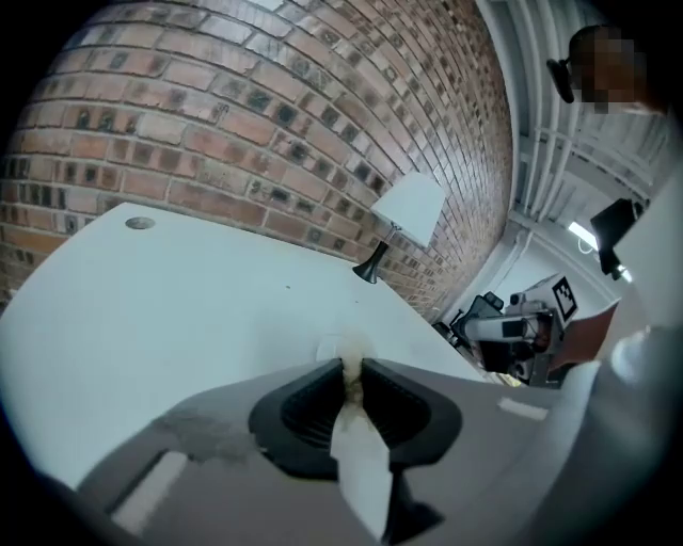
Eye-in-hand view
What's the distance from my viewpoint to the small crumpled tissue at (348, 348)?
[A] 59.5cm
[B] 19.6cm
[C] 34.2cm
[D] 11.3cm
D
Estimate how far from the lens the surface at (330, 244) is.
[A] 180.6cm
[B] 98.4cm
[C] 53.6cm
C
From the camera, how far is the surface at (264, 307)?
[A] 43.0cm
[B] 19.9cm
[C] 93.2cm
B
